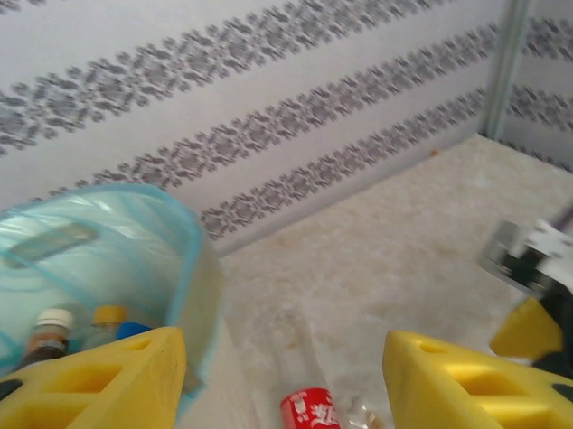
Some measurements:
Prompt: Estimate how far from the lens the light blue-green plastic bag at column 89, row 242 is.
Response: Roughly 0.344 m.

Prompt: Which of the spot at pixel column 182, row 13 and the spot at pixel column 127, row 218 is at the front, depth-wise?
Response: The spot at pixel column 127, row 218.

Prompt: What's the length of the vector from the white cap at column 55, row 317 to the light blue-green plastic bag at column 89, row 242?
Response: Roughly 0.091 m.

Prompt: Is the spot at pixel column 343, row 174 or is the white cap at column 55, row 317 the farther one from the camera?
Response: The spot at pixel column 343, row 174.

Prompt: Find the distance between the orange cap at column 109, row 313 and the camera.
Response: Roughly 0.351 m.

